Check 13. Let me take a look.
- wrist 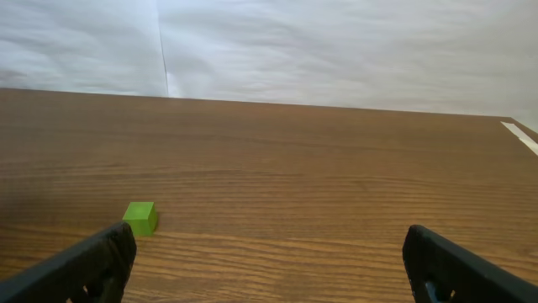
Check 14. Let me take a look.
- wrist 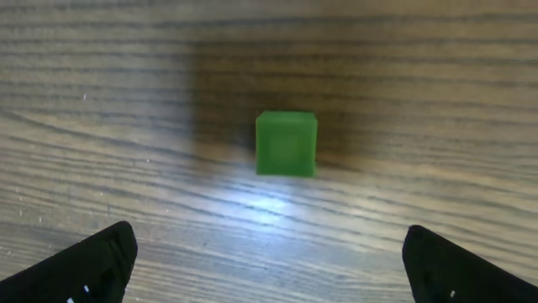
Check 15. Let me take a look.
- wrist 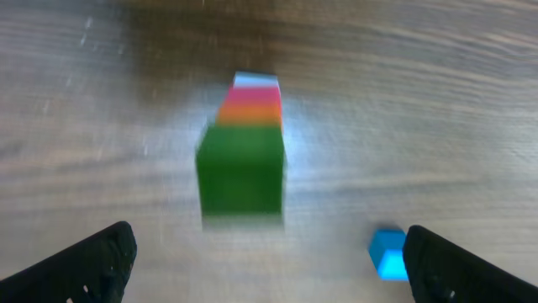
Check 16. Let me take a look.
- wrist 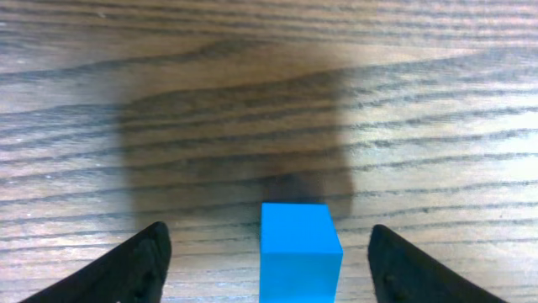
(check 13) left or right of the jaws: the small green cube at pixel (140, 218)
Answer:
left
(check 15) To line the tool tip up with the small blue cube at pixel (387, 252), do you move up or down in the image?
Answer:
down
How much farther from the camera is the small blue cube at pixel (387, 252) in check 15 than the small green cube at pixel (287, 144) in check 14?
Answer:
92 mm
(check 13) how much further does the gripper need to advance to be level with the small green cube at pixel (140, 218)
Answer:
146 mm
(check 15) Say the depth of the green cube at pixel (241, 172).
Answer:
82 mm
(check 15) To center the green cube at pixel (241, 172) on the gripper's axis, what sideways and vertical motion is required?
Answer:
left: 8 mm / up: 30 mm
